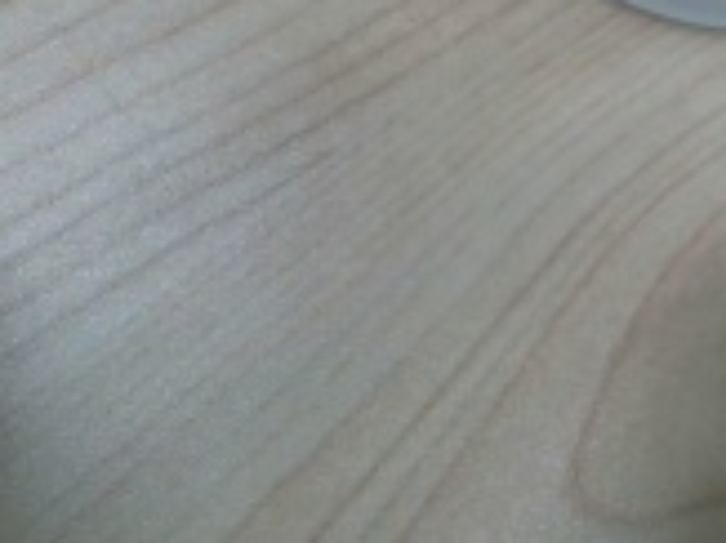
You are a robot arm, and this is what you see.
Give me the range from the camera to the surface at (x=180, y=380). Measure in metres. I'd say 0.099 m.
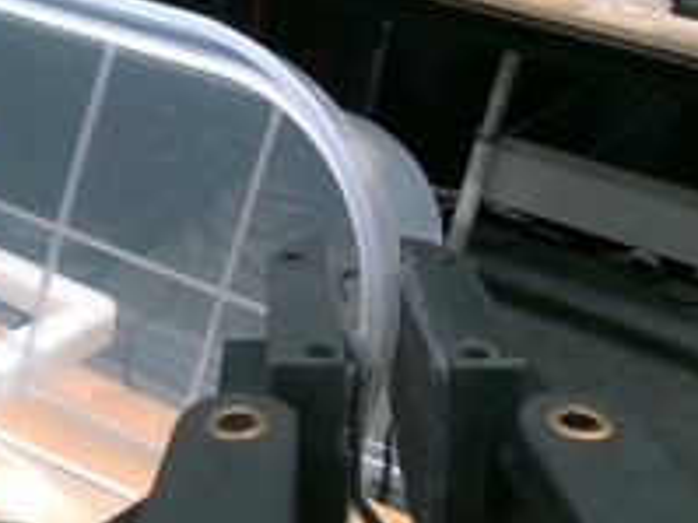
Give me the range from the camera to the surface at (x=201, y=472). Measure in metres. I'd say 0.063 m.
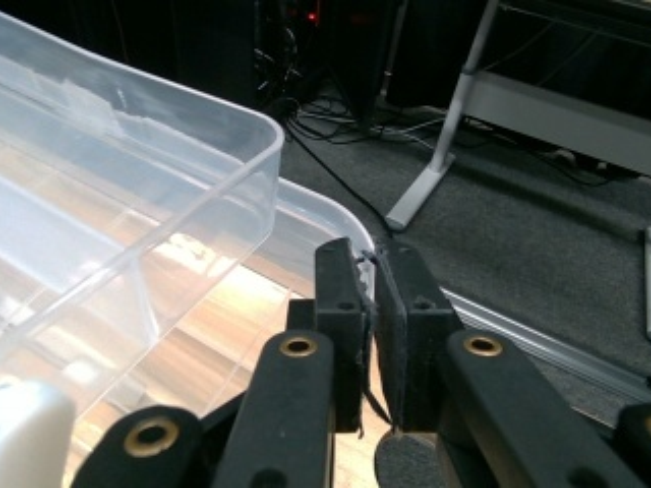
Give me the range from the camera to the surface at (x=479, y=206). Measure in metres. I'd say 1.486 m.
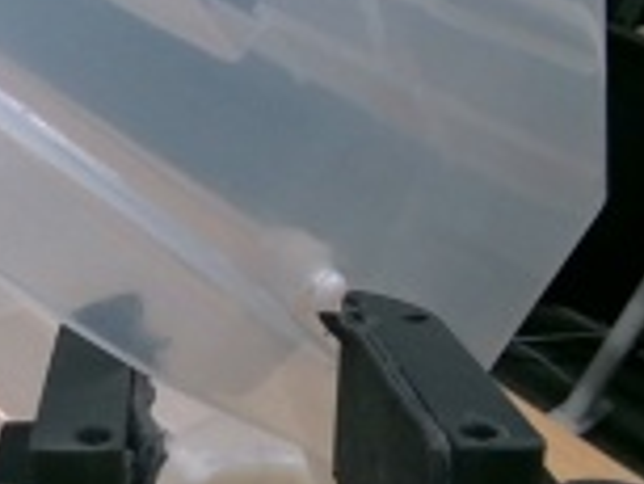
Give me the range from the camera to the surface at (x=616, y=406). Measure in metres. I'd say 1.914 m.
